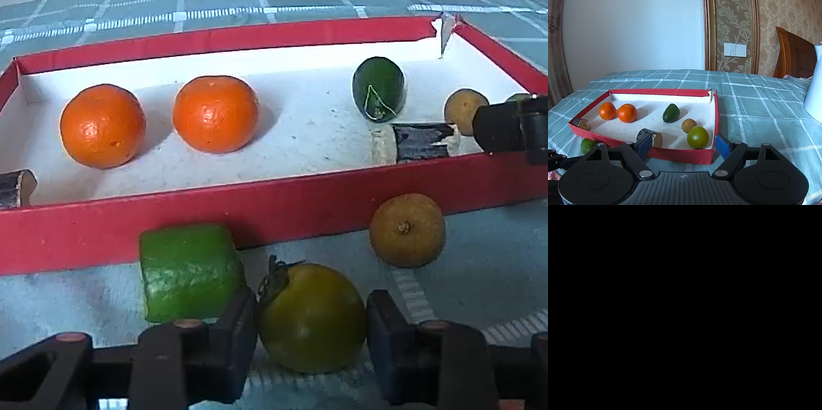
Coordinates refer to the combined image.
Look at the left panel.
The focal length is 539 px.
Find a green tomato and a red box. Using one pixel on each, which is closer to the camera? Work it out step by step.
Green tomato: at (311, 318), depth ~ 14.2 cm
Red box: at (201, 200), depth ~ 18.8 cm
Depths: 14.2 < 18.8
Closer: green tomato
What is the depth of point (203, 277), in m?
0.164
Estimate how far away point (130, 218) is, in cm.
18.5
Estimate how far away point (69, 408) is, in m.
0.073
